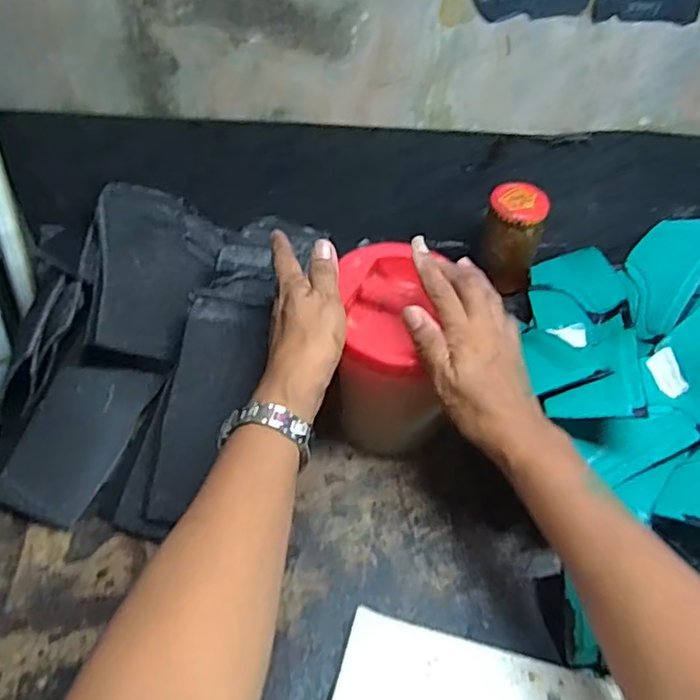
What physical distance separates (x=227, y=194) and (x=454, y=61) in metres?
0.274

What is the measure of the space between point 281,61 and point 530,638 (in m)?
0.538

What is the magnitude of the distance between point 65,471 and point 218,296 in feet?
0.587

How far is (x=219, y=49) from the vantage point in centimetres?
58.0

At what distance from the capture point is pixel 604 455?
1.503 feet

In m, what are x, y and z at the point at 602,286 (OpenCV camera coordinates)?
(0.249, -0.063, 0.583)

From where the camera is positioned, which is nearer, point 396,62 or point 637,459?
point 637,459

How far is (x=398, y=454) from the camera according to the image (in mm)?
539

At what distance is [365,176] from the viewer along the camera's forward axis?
2.262 ft

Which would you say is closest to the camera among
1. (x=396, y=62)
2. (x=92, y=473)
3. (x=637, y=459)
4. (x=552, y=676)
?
(x=552, y=676)

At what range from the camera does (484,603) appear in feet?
1.502

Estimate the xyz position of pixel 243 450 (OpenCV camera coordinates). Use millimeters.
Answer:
(-55, 53, 346)

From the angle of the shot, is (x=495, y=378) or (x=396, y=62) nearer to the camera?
(x=495, y=378)

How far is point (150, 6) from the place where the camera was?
1.819 ft

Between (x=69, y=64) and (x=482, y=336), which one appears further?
(x=69, y=64)

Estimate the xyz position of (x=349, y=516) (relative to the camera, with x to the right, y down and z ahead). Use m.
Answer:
(0.003, 0.131, 0.501)

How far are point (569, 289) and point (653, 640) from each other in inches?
14.26

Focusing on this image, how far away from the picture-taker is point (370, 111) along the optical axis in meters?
0.628

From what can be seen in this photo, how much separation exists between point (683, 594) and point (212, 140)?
22.49 inches

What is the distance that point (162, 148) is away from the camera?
0.654m

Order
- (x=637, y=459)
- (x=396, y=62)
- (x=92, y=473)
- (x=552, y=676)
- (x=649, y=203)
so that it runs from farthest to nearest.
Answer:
(x=649, y=203)
(x=396, y=62)
(x=92, y=473)
(x=637, y=459)
(x=552, y=676)

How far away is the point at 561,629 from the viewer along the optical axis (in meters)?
0.438

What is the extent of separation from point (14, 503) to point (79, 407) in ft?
0.269
